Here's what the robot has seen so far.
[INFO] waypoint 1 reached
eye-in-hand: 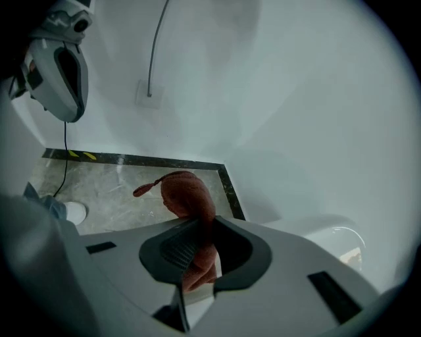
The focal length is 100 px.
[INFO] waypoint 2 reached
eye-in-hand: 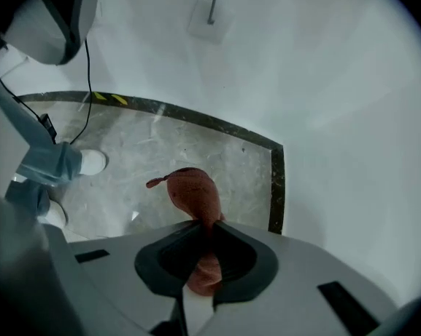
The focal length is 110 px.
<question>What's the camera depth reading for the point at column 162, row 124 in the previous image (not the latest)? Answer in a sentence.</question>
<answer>The point at column 162, row 124 in the previous image (not the latest) lies at roughly 37.7 centimetres from the camera.</answer>
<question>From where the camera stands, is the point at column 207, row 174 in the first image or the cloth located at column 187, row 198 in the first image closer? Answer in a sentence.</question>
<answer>Looking at the point at column 207, row 174 in the first image and the cloth located at column 187, row 198 in the first image, the camera sits closer to the cloth located at column 187, row 198 in the first image.</answer>
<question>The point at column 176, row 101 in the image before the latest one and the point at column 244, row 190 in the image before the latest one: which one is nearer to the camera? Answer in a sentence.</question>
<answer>The nearer to the camera, of the point at column 176, row 101 in the image before the latest one and the point at column 244, row 190 in the image before the latest one, is the point at column 176, row 101 in the image before the latest one.</answer>
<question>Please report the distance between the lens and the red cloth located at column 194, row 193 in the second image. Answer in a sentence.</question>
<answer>By my estimate, the red cloth located at column 194, row 193 in the second image is 11.2 centimetres from the camera.</answer>
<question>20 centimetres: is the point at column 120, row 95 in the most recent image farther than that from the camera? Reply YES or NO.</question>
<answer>YES.</answer>
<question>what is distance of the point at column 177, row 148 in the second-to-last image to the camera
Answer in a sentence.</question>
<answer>In camera coordinates, the point at column 177, row 148 in the second-to-last image has a depth of 52.9 centimetres.</answer>
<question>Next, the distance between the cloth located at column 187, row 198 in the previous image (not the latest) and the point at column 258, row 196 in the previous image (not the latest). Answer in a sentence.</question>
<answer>Measured in 3D, the distance from the cloth located at column 187, row 198 in the previous image (not the latest) to the point at column 258, row 196 in the previous image (not the latest) is 55.4 centimetres.</answer>
